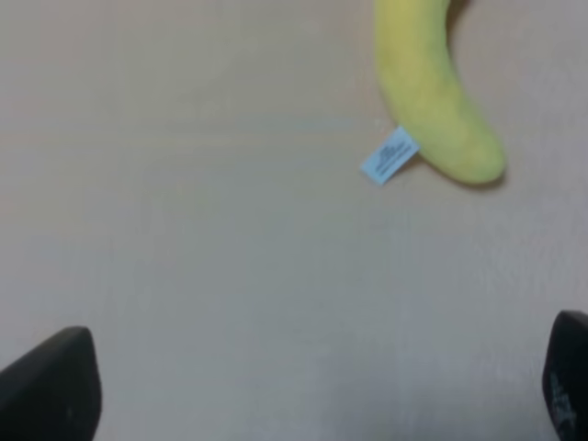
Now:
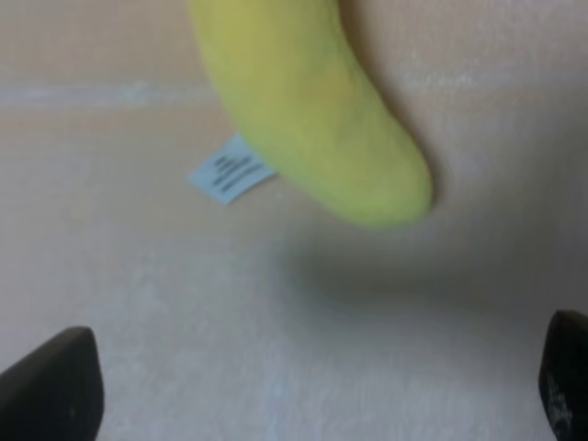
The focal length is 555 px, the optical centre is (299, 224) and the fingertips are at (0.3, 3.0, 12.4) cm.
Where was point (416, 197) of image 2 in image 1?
[497, 160]
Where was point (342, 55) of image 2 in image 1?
[450, 68]
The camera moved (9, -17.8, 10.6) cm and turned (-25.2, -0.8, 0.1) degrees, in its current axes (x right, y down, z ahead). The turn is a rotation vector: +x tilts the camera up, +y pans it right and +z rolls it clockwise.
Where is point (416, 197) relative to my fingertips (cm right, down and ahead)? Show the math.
Match in image 1: (497, 160)
Lens distortion: small
Without the rotation = (497, 160) rotated by (25.2, 0.8, -0.1) degrees = (540, -122)
Disparity in y = -122 - 197 = -319 px
Pixels from centre = -122 - 224 = -346 px
Depth = (focal length · move down - pixels from centre · move ahead) / disparity = (555 · (-17.8) - (-346) · 10.6) / (-319) = (-9879 - (-3667.6)) / (-319) = -6211.4 / (-319) = 19.5 cm
Right of the camera = (x - centre x) · depth / focal length = (416 - 299) · 19.5 / 555 = 4.1 cm
Down from the camera = (y - centre y) · depth / focal length = (197 - 224) · 19.5 / 555 = -0.9 cm
Offset = (right, down, depth) - fingertips = (4.1, -0.9, 19.5) - (0.3, 3.0, 12.4) = (3.8, -3.9, 7.1) cm
Between the fingers? no
